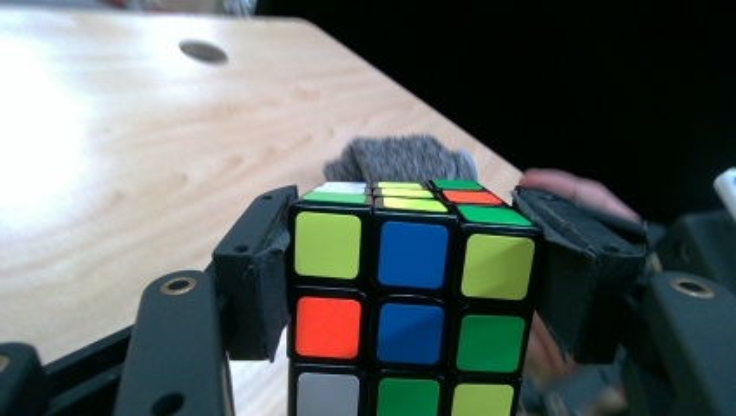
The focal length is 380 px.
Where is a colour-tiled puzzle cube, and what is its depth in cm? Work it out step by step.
Location: (410, 269)
Edge pixels: (289, 298), (532, 298)
Apparent size = 532 - 289 = 243 px
Actual size ≈ 5.4 cm
Depth = focal length × actual size / apparent size = 380 × 5.4 / 243 = 8.4 cm
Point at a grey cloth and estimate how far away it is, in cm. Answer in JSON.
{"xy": [396, 158], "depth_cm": 25.6}
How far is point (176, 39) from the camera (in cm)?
40.2
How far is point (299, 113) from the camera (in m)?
0.389
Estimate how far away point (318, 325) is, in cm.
8.7
